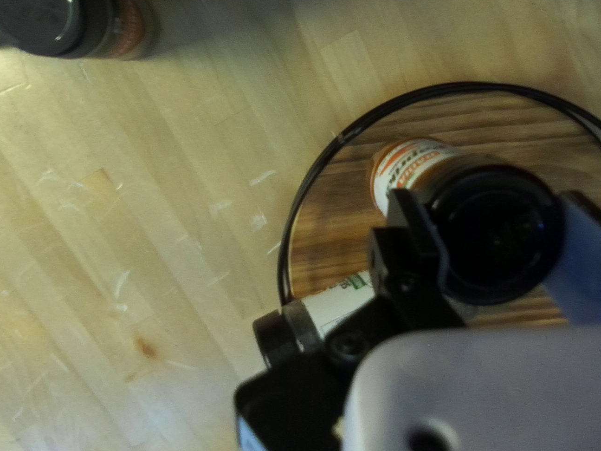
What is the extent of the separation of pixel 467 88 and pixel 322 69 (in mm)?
91

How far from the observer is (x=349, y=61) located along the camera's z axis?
12.40 inches

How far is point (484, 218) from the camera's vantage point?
0.463 ft

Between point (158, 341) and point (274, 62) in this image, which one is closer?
point (274, 62)

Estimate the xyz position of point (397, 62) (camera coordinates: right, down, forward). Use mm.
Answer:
(63, -106, 315)

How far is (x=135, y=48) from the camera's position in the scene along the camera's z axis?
0.28m

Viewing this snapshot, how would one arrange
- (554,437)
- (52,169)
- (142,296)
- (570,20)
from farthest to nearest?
(142,296) → (52,169) → (570,20) → (554,437)

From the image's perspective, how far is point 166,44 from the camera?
312 millimetres

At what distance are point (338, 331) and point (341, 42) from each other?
0.25 m

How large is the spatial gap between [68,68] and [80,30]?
12.6 cm

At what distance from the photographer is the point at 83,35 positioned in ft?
0.69

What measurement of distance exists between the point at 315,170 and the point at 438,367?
242 millimetres

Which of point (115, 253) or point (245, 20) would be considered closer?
point (245, 20)

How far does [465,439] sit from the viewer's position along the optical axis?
0.07m

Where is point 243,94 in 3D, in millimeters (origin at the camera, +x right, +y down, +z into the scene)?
(-38, -87, 322)

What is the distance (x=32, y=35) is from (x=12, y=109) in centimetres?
14.4

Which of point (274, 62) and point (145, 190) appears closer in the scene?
point (274, 62)

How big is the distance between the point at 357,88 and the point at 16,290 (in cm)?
29.4

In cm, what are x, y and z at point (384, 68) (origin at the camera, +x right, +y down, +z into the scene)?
(5.5, -10.3, 31.6)

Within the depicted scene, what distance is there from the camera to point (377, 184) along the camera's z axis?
0.26 m

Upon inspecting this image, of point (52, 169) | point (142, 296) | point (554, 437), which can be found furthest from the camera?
point (142, 296)

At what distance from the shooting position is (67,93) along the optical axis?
1.058 ft

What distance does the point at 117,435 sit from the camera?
1.347 feet
